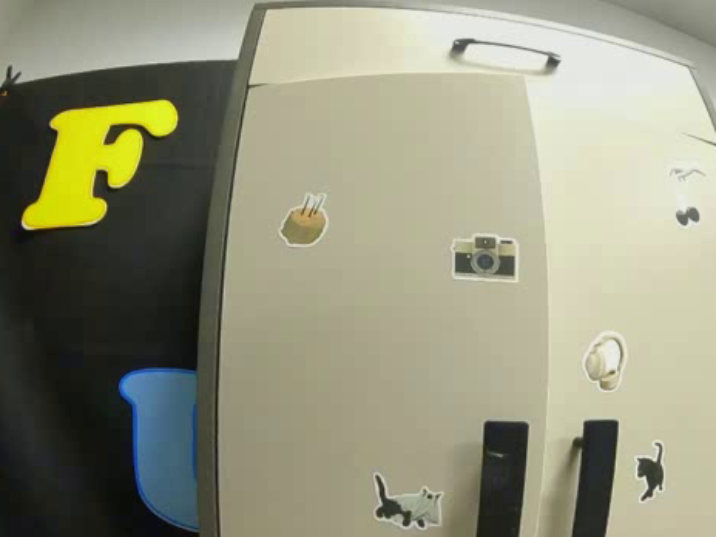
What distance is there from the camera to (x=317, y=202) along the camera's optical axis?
1.341 feet

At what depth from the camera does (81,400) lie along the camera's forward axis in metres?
0.742

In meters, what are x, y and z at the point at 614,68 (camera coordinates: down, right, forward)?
(-0.303, 0.306, 0.508)

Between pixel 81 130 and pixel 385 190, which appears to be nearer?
pixel 385 190

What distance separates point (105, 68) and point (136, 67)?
8.0cm

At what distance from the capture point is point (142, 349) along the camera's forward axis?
80.3 centimetres

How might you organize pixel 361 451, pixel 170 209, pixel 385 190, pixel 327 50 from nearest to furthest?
pixel 361 451
pixel 385 190
pixel 327 50
pixel 170 209

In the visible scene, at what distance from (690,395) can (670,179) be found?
10.44 inches

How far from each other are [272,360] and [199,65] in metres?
0.968

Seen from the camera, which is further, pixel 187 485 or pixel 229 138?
pixel 187 485

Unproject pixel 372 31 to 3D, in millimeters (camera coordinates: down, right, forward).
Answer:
(-308, 16, 498)

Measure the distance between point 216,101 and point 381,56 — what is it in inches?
24.92

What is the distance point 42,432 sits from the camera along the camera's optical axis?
697 millimetres

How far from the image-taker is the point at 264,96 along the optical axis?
44.9cm

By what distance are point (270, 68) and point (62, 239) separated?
60.1 centimetres

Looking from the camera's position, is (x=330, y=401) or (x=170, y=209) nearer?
(x=330, y=401)

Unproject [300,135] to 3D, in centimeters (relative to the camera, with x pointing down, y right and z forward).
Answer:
(-13.9, -5.0, 43.1)

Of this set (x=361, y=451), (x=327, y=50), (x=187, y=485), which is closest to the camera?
(x=361, y=451)

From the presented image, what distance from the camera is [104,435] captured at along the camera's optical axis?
735 mm

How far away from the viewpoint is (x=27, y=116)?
0.901 m

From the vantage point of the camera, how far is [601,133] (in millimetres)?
476

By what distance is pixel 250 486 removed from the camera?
0.338m

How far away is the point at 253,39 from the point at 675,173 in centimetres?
48.5
